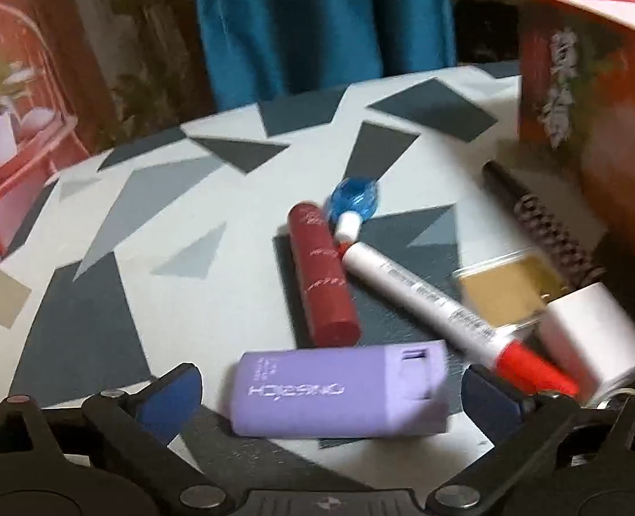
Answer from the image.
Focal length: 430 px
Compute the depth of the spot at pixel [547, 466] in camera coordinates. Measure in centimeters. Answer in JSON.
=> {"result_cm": 6.8}
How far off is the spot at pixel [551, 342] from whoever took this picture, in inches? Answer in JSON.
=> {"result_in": 6.9}
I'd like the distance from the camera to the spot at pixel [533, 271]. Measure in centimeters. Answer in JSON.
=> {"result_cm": 21.9}
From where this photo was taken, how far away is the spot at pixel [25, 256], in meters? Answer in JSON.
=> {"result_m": 0.335}
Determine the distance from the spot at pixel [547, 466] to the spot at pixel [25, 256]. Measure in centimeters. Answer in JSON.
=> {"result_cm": 41.4}
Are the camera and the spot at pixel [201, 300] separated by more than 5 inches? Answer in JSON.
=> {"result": true}
